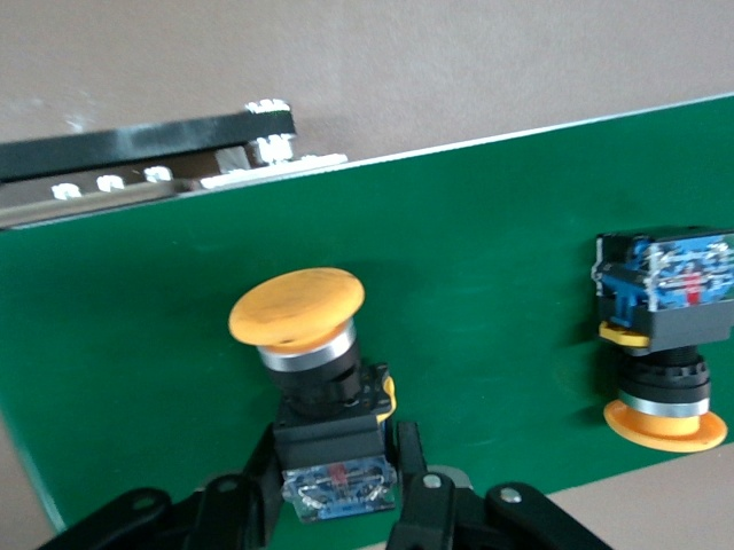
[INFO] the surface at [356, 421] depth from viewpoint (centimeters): 13.0
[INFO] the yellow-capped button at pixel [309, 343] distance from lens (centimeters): 12.3
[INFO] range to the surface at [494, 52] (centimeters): 21.0
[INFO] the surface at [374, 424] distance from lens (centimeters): 13.1
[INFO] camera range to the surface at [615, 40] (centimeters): 21.8
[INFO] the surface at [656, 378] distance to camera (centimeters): 16.4
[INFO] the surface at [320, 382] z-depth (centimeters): 12.7
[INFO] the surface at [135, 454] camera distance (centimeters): 15.7
